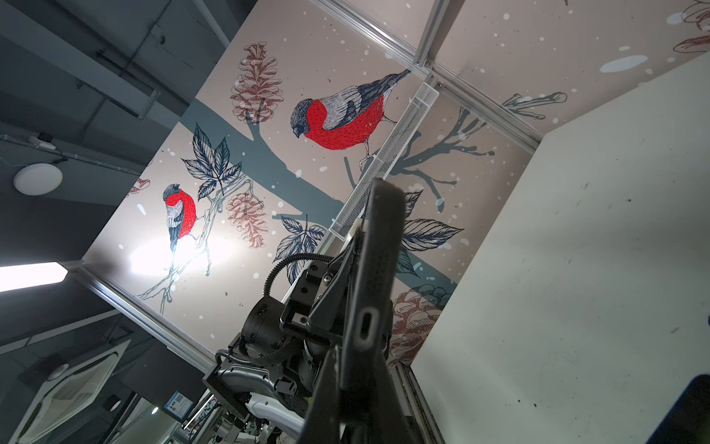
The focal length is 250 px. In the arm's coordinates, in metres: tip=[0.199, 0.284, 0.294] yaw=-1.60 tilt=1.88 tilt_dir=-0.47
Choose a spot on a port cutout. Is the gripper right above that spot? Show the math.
Port cutout: at (367, 320)
Going straight down, the gripper lands: below the image
Error right in the image: about 0.021 m
Error up in the image: about -0.028 m, ignoring height (the point only appears above the landing spot because of the viewpoint)
Image right, in the arm's axes = (cos(yaw), sin(yaw)) = (cos(-1.60), sin(-1.60)) = (-0.029, -1.000)
Image up, in the arm's axes = (-sin(yaw), cos(yaw)) = (1.000, -0.029)
Move = error right * image right + error up * image up = 0.021 * (-0.029, -1.000) + (-0.028) * (1.000, -0.029) = (-0.029, -0.020) m
New position = tip + move = (0.199, 0.284) + (-0.029, -0.020) = (0.170, 0.264) m
Distance to move = sqrt((-0.029)^2 + (-0.020)^2) = 0.035 m
Lined up (within 0.02 m)? 0.035 >= 0.02, so no
